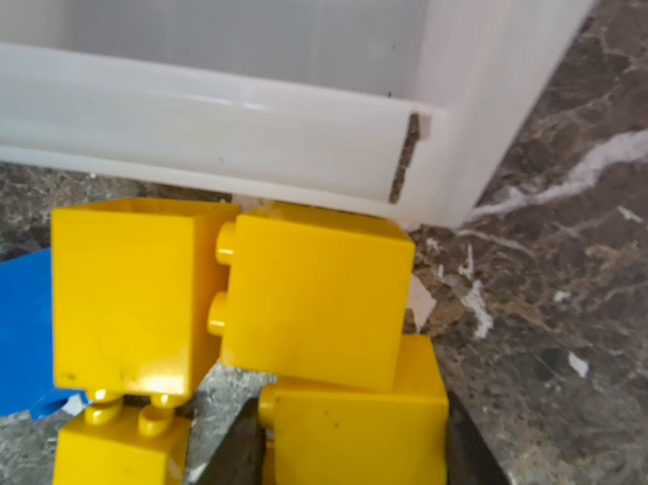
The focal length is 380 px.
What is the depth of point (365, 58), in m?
0.105
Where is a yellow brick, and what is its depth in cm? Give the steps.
Location: (354, 436)
Edge pixels: (272, 437), (446, 437)
Apparent span = 446 - 272 = 174 px
True span: about 3.7 cm
Depth = focal length * true span / apparent span = 380 * 3.7 / 174 = 8.1 cm
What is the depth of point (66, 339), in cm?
8.5
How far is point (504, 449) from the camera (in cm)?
11.6
